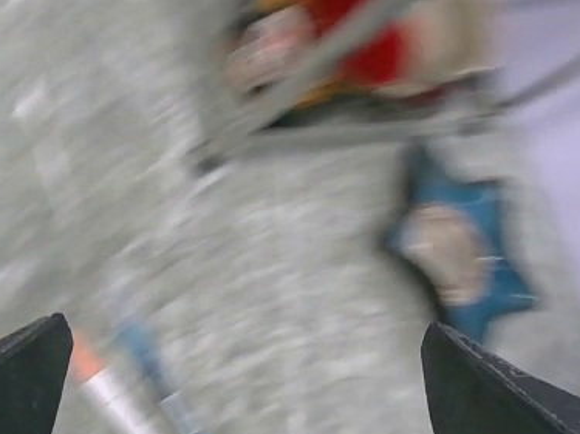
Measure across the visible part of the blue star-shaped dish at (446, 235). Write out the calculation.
True size ≈ 18.2 cm
Opposite edges: (406, 168), (515, 311)
Size in pixels = √((515 - 406)² + (311 - 168)²) = 180 px
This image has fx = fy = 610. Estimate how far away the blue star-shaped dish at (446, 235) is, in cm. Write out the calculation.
Depth = focal length × true size / size in pixels = 610 × 18.2 / 180 = 61.7 cm
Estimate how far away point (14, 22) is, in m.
0.407
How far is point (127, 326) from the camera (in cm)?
39.6
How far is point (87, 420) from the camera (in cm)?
36.5
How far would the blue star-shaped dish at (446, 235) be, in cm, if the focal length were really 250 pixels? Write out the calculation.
Depth = focal length × true size / size in pixels = 250 × 18.2 / 180 = 25.3 cm
